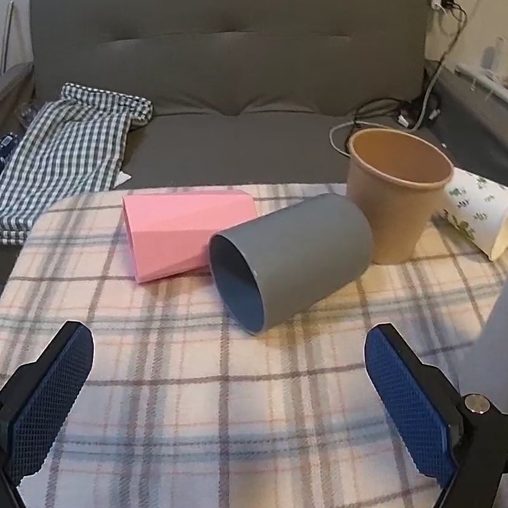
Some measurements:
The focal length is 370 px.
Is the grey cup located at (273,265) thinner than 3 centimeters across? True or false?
false
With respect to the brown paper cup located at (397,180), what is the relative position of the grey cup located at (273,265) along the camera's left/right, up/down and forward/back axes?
left by 9.3 centimeters, down by 5.4 centimeters, back by 2.7 centimeters
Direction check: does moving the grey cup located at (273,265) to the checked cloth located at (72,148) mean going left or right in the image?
left
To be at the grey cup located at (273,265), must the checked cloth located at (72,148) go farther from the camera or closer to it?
closer
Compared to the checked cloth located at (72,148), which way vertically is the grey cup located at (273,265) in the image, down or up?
down
